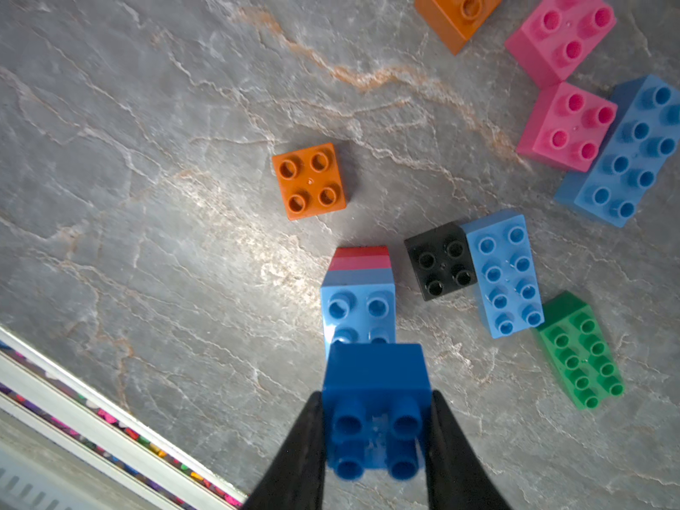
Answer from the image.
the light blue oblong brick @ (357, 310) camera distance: 122 millimetres
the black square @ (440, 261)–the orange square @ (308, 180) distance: 80 millimetres
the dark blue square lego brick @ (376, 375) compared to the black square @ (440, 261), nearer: the dark blue square lego brick
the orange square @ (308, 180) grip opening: 32 millimetres
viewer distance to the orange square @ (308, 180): 144 millimetres
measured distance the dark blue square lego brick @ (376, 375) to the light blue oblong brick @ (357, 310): 38 millimetres
